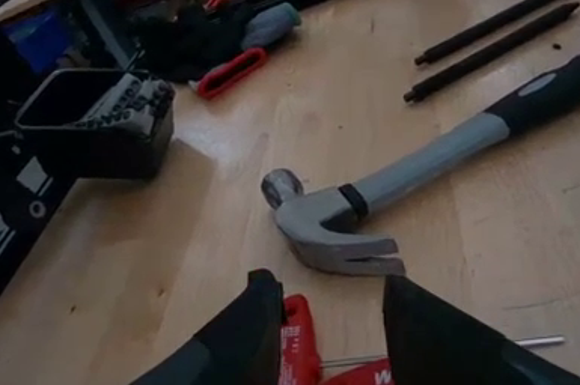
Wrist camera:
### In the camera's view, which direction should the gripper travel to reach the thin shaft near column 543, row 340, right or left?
Right

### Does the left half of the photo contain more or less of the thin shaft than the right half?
Less

